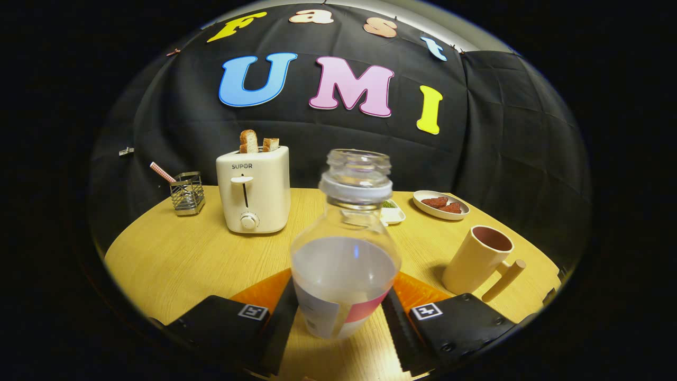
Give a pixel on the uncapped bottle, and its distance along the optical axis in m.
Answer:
(346, 248), 0.080 m

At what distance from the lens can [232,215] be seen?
0.860ft

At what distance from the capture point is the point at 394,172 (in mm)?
752

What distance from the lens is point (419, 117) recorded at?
2.236 feet

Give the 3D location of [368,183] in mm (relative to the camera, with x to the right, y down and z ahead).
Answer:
(11, -7, 76)

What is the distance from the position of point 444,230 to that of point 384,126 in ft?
1.73

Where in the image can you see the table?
[174,254]

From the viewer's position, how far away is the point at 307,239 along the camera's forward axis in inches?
3.52

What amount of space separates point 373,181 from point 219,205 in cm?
45.6

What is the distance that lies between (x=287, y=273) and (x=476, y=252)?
0.665 ft

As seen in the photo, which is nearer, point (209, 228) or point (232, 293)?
point (232, 293)

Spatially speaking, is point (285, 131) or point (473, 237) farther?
point (285, 131)

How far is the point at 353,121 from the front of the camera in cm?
61.2

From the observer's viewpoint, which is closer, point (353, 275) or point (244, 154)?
point (353, 275)

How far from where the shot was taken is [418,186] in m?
0.83

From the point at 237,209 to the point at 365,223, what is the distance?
0.854 feet

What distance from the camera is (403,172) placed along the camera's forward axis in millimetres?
768

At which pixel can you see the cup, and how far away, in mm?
[476,262], 146 mm

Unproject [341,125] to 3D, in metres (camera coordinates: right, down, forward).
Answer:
(-0.006, -0.316, 0.606)

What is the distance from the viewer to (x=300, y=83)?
49.6 centimetres
